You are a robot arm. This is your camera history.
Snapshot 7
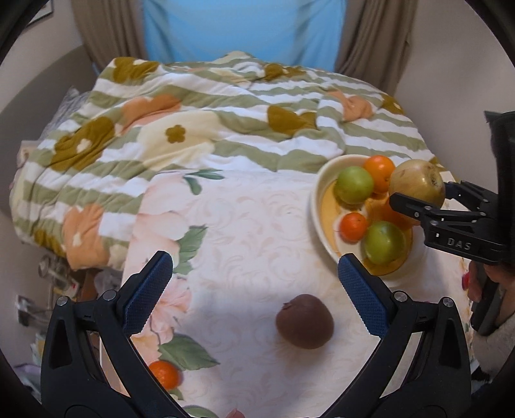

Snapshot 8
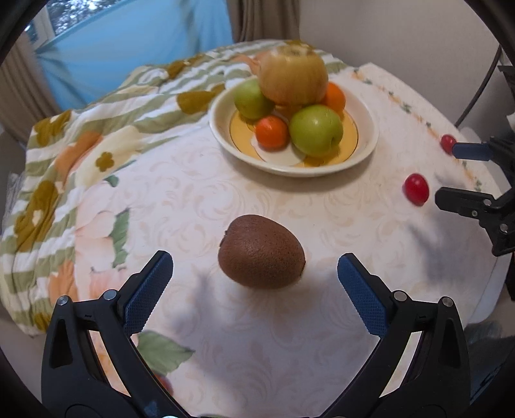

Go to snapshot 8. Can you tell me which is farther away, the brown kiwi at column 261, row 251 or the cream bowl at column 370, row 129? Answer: the cream bowl
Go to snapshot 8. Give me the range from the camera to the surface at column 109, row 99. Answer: 57.1 centimeters
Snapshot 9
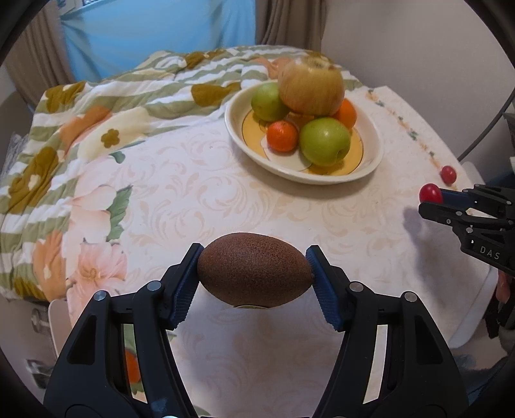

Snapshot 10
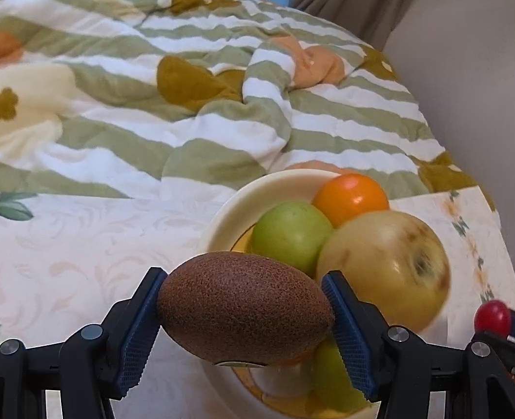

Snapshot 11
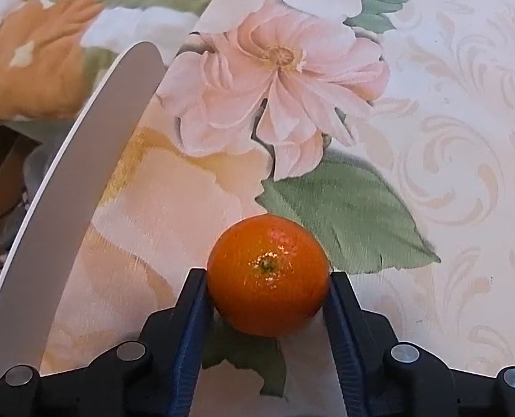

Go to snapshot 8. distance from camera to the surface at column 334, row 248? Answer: 16.0 centimeters
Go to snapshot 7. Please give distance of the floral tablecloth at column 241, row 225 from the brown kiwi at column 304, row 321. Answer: 13.9 centimeters
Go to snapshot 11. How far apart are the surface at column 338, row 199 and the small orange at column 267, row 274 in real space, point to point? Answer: 5.3 centimeters
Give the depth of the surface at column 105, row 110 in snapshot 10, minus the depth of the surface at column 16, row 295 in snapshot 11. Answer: 36.4 centimeters
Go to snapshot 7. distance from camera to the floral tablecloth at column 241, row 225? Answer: 25.0 centimeters
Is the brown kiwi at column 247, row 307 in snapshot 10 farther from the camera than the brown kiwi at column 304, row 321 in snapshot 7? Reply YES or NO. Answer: NO
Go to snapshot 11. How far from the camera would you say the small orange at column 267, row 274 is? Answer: 10.2 centimeters
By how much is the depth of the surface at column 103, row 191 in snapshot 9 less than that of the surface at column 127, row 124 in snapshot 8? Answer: 39.8 centimeters
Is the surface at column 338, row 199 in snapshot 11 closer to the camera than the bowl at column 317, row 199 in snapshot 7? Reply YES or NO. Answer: YES
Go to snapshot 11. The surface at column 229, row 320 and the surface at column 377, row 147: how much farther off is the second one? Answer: 3.7 centimeters
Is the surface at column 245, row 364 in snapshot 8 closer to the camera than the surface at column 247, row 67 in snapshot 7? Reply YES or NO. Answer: YES
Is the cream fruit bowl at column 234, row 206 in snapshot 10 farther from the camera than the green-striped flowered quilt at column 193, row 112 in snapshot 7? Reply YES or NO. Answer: NO
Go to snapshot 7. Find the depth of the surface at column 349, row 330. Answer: 18.6 centimeters
